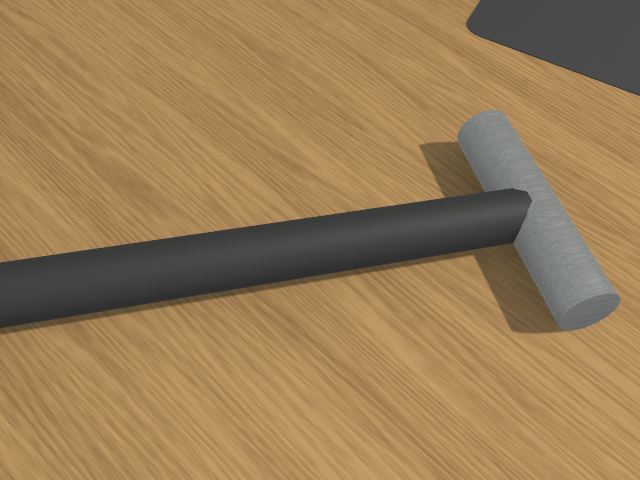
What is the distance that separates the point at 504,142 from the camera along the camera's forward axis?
334 mm

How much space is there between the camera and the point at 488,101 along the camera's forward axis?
393 mm

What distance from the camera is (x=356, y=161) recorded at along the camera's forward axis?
1.160ft

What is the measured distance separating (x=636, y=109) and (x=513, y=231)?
0.15 m

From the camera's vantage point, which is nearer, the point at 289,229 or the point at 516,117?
the point at 289,229

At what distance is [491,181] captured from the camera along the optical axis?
1.083ft

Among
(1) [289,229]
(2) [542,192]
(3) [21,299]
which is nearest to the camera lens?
(3) [21,299]

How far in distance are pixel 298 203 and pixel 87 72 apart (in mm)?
139

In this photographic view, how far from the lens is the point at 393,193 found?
342 millimetres

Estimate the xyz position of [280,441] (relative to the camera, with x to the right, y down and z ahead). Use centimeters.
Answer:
(-1.4, 7.3, 25.9)

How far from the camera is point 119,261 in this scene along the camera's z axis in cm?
27.1

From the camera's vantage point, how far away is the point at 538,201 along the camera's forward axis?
312 millimetres

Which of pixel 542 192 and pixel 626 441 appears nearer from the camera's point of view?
pixel 626 441

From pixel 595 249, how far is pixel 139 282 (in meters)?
0.21

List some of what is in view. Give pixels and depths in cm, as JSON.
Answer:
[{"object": "hammer", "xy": [337, 246], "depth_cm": 29.0}]

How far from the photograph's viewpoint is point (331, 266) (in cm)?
29.3

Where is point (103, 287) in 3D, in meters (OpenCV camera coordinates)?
(-0.081, 0.018, 0.268)
